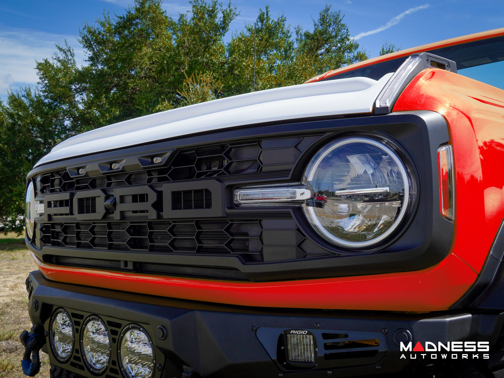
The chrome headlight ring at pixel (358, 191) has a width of 22 cm.
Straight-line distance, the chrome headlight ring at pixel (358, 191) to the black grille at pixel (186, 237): 45 cm.
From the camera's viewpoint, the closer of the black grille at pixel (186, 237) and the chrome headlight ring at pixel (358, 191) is the chrome headlight ring.
